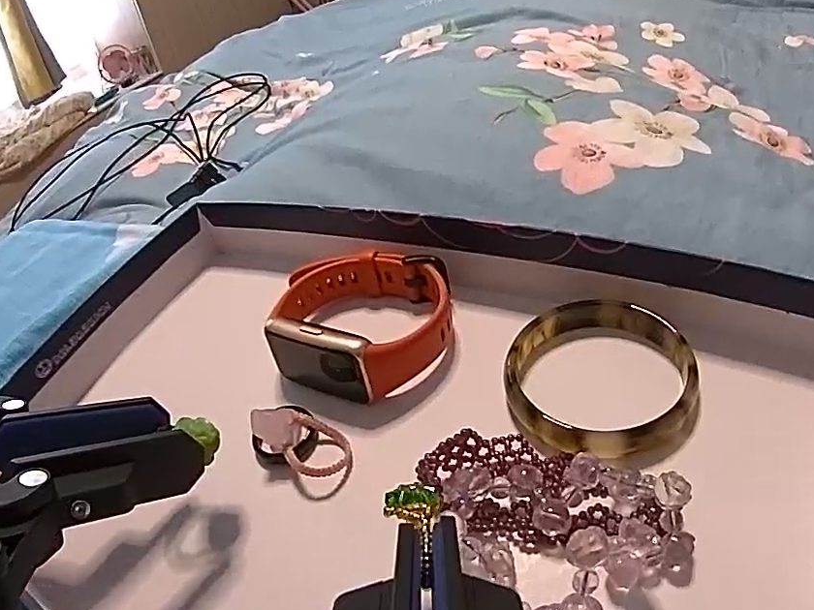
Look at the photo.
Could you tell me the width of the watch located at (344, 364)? I'd say 6.3 cm.
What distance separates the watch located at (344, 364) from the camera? The depth is 18.8 cm.
